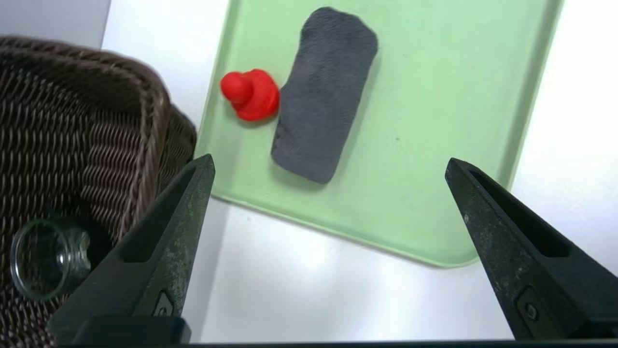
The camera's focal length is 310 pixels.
Give the depth of the spot at pixel (349, 31) relative to the camera. No need to be exact. Reply in plain English.
=> About 22cm.
Give the depth of the spot at pixel (290, 16) relative to the camera. No need to be exact. Reply in plain English.
=> About 29cm.
Give the depth of the spot at pixel (27, 330) relative to the camera. No need to be exact. Reply in plain English.
=> About 31cm.
Give the depth of the spot at pixel (562, 184) relative to the camera. No need to be exact. Reply in plain English.
=> About 22cm.
